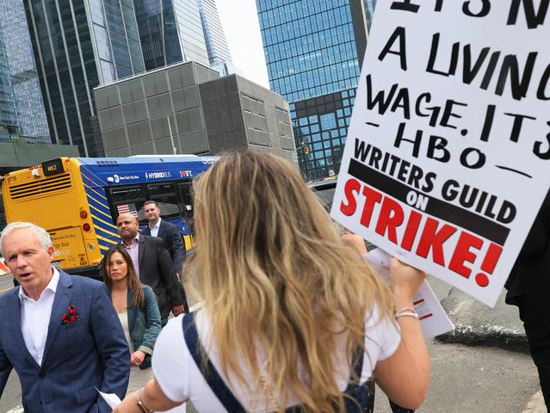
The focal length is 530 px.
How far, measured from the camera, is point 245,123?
54369 mm

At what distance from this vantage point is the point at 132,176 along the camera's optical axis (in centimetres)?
1307

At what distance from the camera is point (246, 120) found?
54.8 meters

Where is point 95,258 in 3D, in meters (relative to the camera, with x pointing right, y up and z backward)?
(-3.99, -1.16, -11.51)

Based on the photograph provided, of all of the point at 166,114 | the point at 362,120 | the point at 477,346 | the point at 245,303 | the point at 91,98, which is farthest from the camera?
the point at 91,98

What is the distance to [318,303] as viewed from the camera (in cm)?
120

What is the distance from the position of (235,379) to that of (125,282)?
121 inches

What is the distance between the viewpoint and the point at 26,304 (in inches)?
96.4

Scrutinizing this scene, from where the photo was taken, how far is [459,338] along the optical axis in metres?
5.70

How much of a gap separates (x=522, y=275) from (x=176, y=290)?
3274 millimetres

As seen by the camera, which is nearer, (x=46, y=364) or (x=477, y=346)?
(x=46, y=364)

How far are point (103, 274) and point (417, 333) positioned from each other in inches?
126

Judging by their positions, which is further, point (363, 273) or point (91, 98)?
point (91, 98)

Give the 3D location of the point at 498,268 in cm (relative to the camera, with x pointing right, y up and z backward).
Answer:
(63, -18, -156)

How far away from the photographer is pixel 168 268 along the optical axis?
5242 millimetres

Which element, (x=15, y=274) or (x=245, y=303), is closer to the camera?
(x=245, y=303)

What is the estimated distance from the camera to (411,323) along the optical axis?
1.37 meters

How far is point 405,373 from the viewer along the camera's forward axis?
131 centimetres

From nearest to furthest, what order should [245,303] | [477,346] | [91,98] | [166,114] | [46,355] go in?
[245,303], [46,355], [477,346], [166,114], [91,98]

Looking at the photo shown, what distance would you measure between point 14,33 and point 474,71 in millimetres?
62053

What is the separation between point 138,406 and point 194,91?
5257 centimetres

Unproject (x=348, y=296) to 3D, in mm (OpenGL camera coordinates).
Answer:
(164, -205, -1209)

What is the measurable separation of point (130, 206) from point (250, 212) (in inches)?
480
